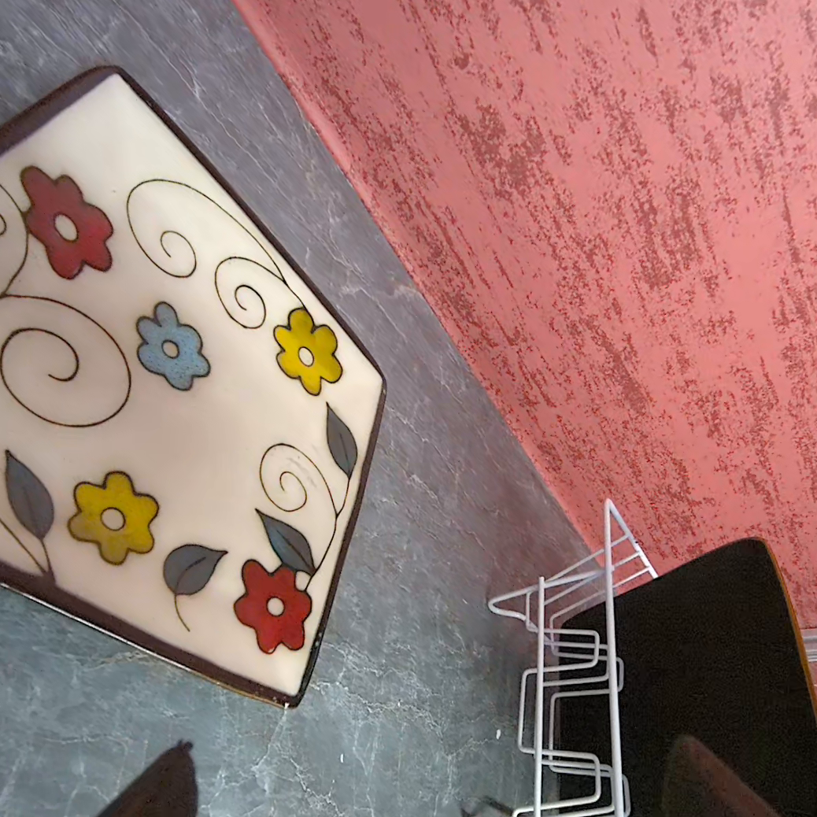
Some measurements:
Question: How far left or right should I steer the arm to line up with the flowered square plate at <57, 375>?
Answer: 14.2cm to the left

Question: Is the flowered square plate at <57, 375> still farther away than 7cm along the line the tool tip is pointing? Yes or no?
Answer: Yes

